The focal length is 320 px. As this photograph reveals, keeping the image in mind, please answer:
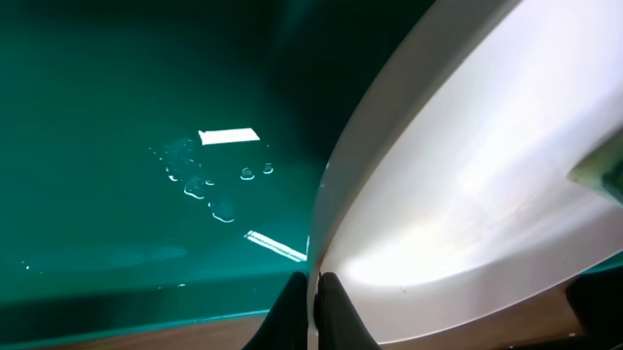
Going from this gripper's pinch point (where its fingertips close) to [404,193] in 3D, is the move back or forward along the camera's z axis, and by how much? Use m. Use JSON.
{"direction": "forward", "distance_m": 0.022}

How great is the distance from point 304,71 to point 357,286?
9.7cm

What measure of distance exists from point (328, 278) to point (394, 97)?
5.0 centimetres

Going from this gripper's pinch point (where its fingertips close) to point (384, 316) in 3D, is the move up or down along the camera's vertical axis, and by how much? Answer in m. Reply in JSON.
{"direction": "down", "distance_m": 0.033}

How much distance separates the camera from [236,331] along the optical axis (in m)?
0.19

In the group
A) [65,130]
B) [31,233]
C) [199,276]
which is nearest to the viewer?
[65,130]

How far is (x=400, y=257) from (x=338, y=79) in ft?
0.30

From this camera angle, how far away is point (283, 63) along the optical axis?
0.291ft

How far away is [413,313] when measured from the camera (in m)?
0.16

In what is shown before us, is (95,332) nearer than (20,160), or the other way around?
(20,160)

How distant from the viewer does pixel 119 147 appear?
9.8 centimetres

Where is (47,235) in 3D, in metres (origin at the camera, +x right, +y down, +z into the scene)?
(-0.099, 0.022, 0.116)

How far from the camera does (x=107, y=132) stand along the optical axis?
3.69 inches

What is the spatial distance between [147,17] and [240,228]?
84 mm

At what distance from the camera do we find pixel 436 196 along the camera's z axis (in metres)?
0.13

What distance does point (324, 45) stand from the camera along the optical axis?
0.09m

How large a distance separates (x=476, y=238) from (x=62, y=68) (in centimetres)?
18.1

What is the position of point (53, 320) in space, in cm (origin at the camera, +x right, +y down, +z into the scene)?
(-10.5, 5.8, 12.6)

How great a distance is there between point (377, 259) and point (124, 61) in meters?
0.12

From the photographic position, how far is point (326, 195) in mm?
84

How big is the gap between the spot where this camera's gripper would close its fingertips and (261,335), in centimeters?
3.7

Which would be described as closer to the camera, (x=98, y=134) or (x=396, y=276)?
(x=98, y=134)

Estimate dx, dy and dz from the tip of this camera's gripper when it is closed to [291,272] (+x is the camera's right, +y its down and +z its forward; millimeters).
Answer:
(-10, 15, 65)

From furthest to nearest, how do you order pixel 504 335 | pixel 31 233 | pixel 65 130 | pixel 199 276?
1. pixel 504 335
2. pixel 199 276
3. pixel 31 233
4. pixel 65 130

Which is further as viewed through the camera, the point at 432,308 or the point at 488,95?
the point at 432,308

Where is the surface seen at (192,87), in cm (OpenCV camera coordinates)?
(-3.4, -2.5, 8.9)

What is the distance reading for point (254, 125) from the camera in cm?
10.0
